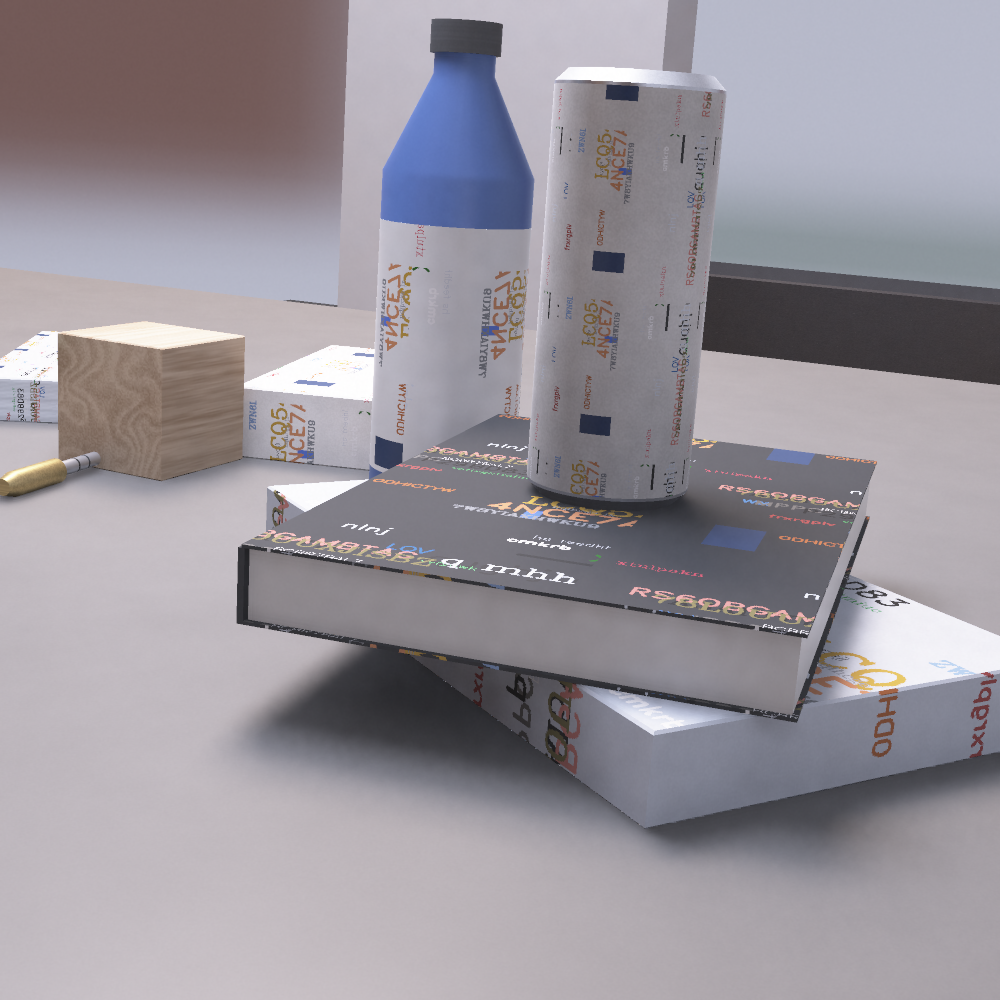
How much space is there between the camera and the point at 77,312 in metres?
1.181

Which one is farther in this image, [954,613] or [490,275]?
[490,275]

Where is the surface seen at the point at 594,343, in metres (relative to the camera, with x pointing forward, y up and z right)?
(0.453, 0.048, 0.029)

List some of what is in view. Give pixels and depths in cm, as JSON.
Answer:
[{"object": "can", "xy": [623, 285], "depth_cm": 44.7}, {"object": "plug", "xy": [44, 474], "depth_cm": 63.5}]

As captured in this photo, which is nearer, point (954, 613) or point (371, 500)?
point (371, 500)

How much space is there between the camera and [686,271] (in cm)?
45.2

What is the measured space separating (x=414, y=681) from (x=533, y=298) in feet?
4.862

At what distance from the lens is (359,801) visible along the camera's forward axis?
36.7cm

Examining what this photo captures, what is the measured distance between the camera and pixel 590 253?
0.448 metres

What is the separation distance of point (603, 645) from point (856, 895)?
8.7cm

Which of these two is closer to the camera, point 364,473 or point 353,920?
point 353,920

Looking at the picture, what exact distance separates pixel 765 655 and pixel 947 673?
0.072 m

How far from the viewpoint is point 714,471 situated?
53.4cm

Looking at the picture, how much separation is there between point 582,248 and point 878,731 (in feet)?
0.546

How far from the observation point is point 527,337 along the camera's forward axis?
121.0cm

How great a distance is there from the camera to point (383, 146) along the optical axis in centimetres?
193.2

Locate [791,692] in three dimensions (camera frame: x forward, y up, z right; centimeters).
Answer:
(36.8, -4.8, 7.2)

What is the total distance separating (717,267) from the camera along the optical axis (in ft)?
9.438
